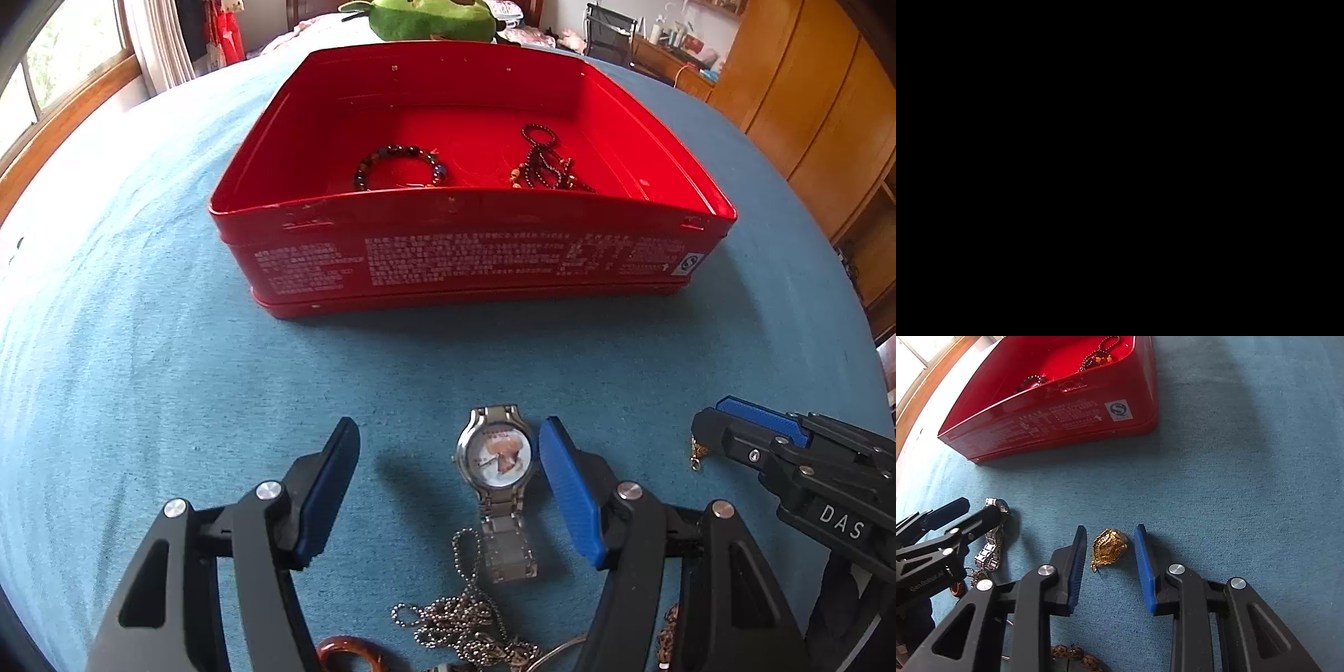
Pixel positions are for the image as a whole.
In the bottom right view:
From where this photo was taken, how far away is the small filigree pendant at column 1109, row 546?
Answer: 0.120 m
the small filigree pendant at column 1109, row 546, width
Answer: 0.019 m
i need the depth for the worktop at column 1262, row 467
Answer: 0.113 m
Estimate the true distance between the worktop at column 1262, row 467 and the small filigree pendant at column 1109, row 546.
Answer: 0.115 m
